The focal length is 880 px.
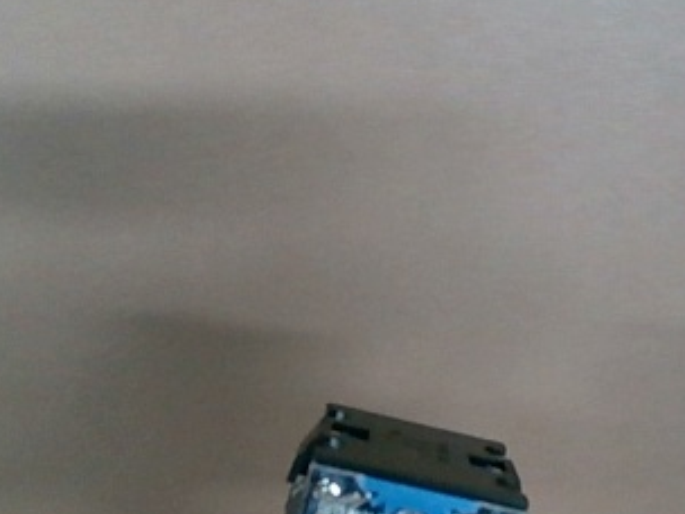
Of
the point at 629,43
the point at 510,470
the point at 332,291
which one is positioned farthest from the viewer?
the point at 332,291

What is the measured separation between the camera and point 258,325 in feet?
0.839

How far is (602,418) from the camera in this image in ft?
0.840

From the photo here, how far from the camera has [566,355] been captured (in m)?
0.252

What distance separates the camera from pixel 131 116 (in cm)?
24.3

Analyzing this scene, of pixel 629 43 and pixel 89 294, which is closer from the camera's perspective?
pixel 629 43

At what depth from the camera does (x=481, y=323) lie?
9.91 inches

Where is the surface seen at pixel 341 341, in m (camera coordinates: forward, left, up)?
(0.256, 0.000, -0.025)

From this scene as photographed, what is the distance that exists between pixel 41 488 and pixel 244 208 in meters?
0.109

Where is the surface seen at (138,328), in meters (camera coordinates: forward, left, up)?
(0.258, 0.058, -0.021)

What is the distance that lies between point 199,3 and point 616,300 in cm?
14.1

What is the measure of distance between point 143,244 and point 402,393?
86 millimetres

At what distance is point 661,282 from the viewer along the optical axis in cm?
24.5

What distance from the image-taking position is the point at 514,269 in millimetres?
247

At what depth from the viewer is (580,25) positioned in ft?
0.755

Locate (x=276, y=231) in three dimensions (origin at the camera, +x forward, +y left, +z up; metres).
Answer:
(0.249, 0.018, 0.007)

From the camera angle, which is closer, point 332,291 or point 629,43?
point 629,43

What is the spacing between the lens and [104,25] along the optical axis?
0.781 ft

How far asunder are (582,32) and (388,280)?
86 mm

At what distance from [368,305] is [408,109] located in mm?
57

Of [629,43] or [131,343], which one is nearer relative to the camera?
[629,43]

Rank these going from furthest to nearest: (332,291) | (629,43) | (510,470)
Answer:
(332,291) → (629,43) → (510,470)

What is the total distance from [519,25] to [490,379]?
101mm
